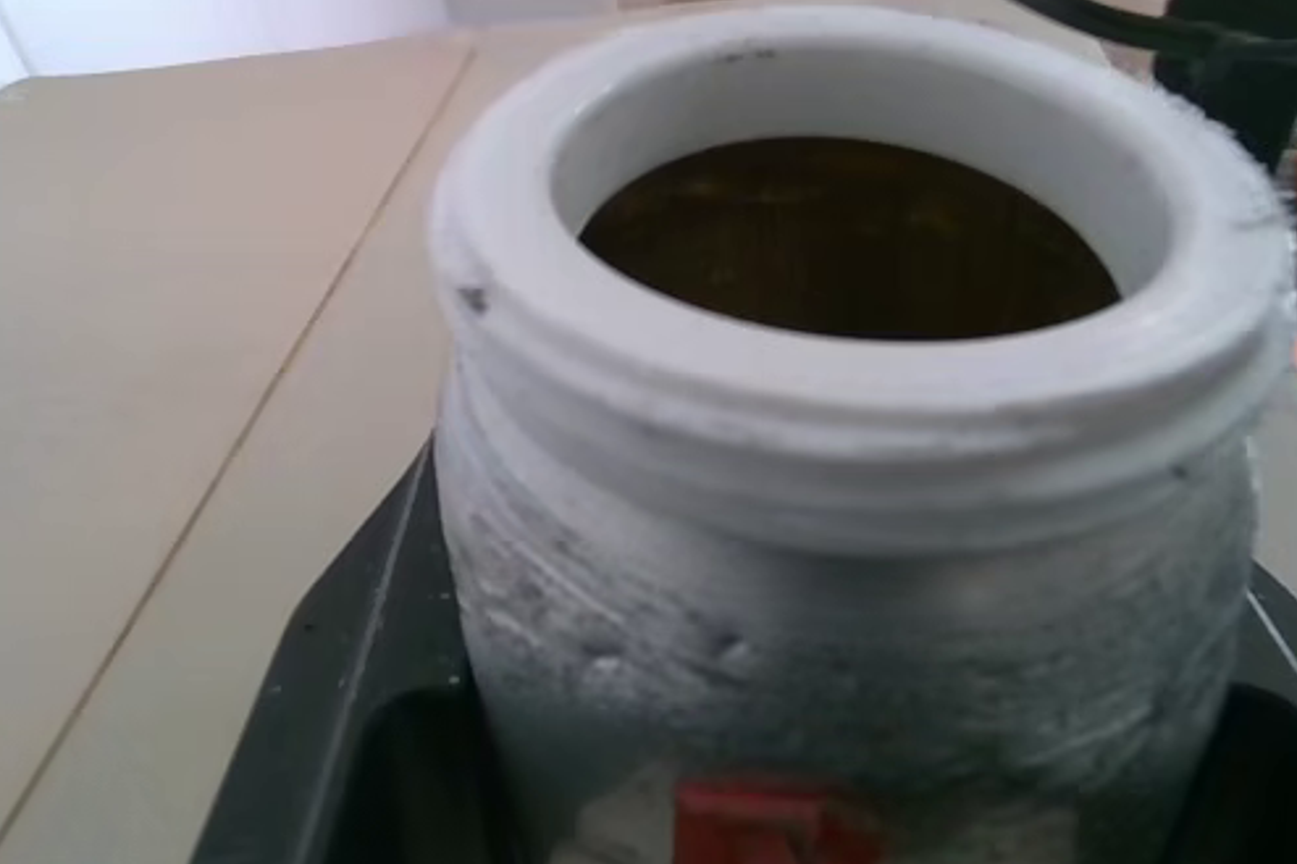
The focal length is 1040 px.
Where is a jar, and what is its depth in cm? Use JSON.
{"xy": [859, 502], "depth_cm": 5.0}
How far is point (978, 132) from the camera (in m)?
0.07
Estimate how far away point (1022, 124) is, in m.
0.06
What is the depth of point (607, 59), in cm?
6.5
